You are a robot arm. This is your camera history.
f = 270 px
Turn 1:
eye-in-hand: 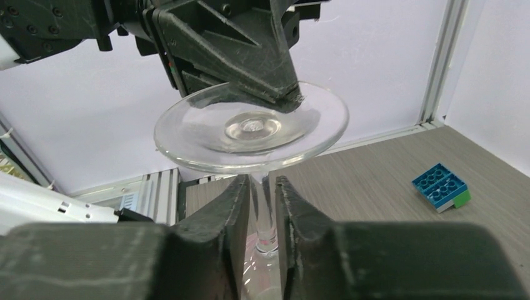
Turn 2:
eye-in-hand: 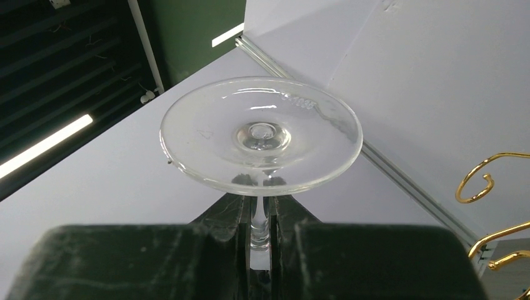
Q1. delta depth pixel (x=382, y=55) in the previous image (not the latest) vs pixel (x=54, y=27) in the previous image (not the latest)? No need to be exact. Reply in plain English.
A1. The gap is 469mm.

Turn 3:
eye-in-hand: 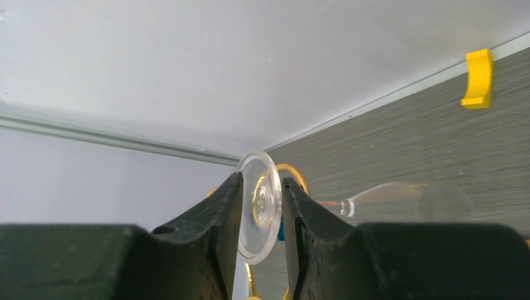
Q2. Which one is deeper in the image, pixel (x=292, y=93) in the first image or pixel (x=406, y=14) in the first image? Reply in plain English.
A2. My answer is pixel (x=406, y=14) in the first image.

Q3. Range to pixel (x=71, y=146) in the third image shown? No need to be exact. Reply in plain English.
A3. Pixel (x=71, y=146) in the third image shown sits about 656mm away.

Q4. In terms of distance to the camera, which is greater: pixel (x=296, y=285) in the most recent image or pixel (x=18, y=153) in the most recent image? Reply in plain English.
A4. Pixel (x=18, y=153) in the most recent image lies farther out.

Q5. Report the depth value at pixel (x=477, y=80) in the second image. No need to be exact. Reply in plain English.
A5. Pixel (x=477, y=80) in the second image sits about 489mm away.

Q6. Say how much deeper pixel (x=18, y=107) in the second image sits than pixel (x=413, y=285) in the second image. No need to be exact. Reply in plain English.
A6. By about 1599mm.

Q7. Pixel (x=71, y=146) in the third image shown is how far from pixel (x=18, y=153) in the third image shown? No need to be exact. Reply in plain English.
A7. My estimate is 99mm.

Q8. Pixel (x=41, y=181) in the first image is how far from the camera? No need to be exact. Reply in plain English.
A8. Roughly 610mm from the viewpoint.

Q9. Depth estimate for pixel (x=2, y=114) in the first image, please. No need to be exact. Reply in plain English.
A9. Looks like 541mm.

